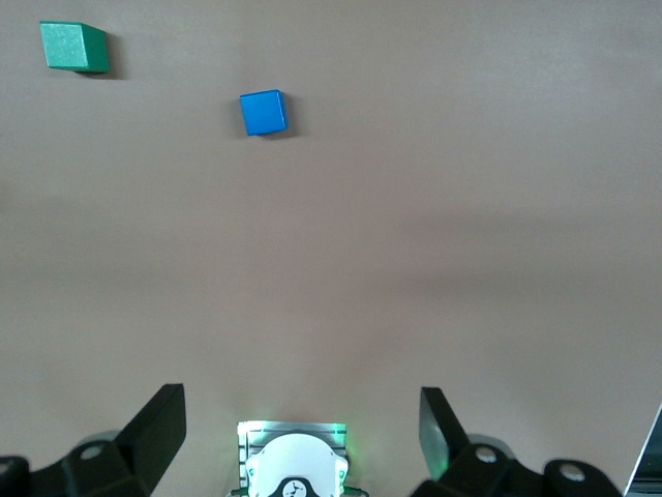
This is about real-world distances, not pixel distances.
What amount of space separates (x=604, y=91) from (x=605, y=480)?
608mm

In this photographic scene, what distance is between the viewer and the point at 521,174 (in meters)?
0.577

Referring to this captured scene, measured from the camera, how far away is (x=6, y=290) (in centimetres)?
61.3

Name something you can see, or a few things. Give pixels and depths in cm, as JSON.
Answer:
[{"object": "blue block", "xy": [263, 112], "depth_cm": 49.8}]

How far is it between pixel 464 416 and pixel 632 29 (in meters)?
0.637

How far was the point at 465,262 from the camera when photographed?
2.030ft

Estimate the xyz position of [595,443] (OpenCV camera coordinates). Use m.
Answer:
(0.489, 0.361, 0.740)

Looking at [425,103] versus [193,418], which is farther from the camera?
[193,418]

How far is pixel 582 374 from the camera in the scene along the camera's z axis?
2.266 feet

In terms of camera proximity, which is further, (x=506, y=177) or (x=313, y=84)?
(x=506, y=177)

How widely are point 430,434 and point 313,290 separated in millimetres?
500

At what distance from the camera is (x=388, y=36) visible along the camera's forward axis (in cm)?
51.6

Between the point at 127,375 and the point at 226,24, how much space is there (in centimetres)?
56.3

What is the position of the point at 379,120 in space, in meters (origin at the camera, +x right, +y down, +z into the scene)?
(0.062, -0.178, 0.549)

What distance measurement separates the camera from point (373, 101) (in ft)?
1.773

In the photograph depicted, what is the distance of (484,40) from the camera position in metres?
0.520

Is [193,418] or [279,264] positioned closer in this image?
[279,264]

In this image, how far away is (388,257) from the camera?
24.10 inches
